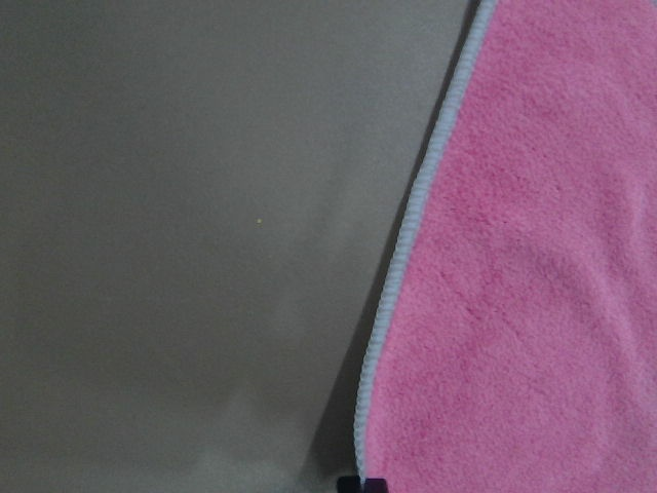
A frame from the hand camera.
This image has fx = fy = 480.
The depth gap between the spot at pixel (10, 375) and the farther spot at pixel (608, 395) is 6.9 cm.
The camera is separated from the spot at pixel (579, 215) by 19.4 cm.
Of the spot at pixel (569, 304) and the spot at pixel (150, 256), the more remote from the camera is the spot at pixel (569, 304).
